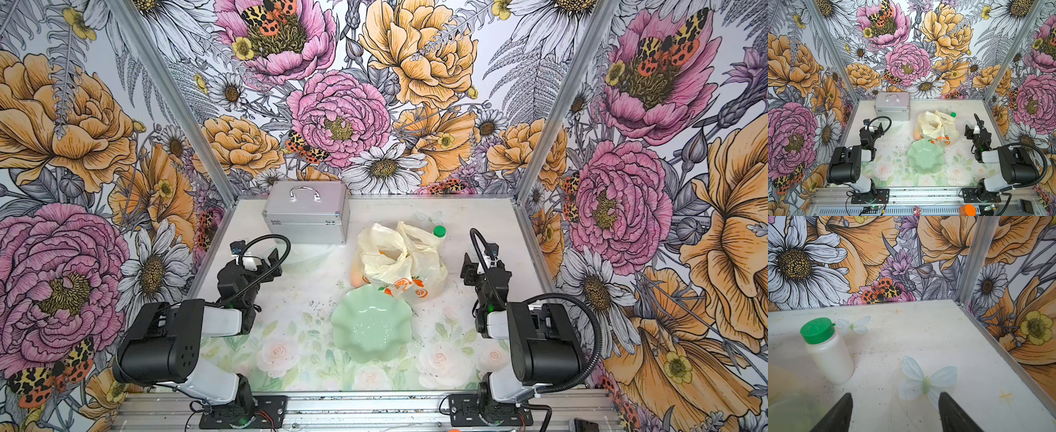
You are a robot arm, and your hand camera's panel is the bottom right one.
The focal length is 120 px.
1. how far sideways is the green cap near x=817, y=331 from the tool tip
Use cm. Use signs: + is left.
10.1
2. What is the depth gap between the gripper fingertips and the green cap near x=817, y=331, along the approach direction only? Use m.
0.082
